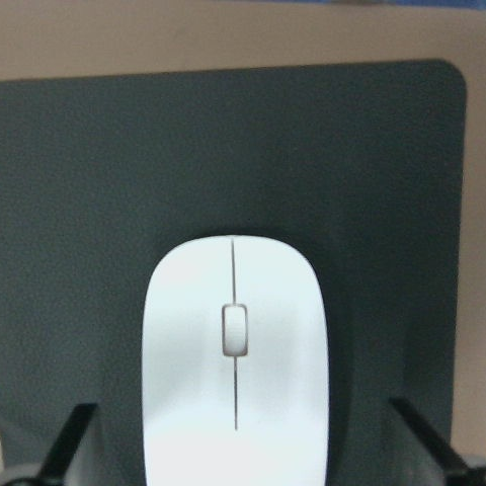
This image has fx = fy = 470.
Q: If I want the fingers aimed exactly at the mouse, how do I shift them without going forward (inches)?
A: 0.1 inches left; 1.0 inches up
